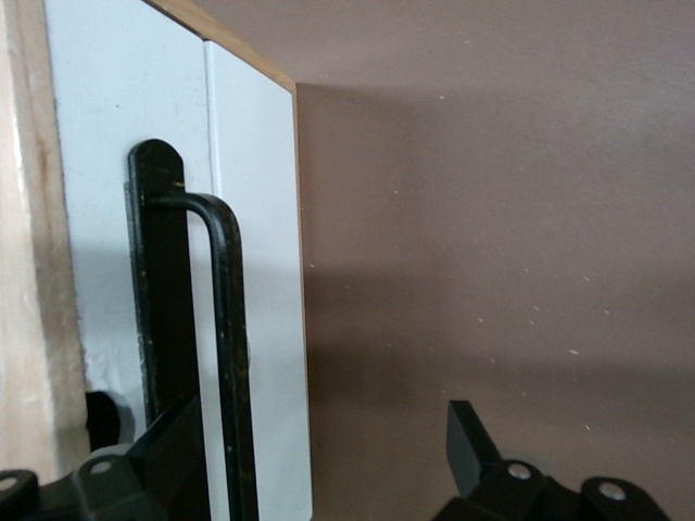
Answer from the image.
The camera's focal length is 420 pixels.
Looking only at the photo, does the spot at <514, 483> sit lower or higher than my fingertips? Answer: Lower
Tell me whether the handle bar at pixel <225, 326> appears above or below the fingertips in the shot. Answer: Above
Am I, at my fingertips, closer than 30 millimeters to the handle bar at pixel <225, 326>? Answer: Nope
